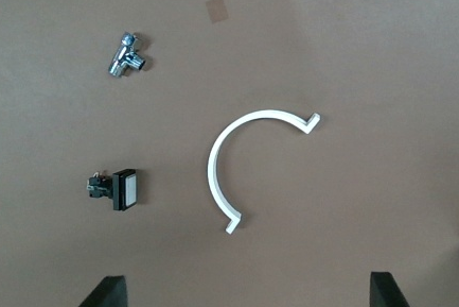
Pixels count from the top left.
how far do the fingers have to go forward to get to the white curved clip at column 305, row 126
Round it.
~37 centimetres
Left or right of the gripper: the white curved clip at column 305, row 126?
right
vertical offset of the white curved clip at column 305, row 126 from the tool axis in the gripper's frame? Round it.
up 3 centimetres
